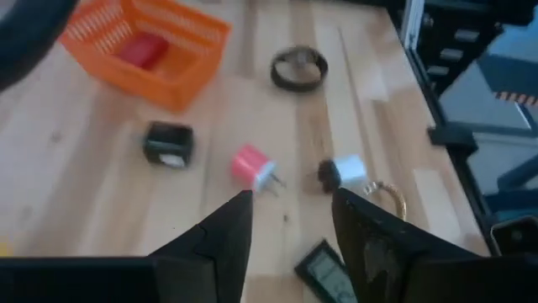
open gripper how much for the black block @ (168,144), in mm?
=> My estimate is 42 millimetres.
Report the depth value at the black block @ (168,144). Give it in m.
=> It's about 0.237 metres away.
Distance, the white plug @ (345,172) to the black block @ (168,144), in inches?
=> Close to 6.3 inches.
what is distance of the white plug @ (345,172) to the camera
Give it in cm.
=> The camera is 25.1 centimetres from the white plug @ (345,172).
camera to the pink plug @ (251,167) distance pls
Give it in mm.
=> It's roughly 240 millimetres from the lens.
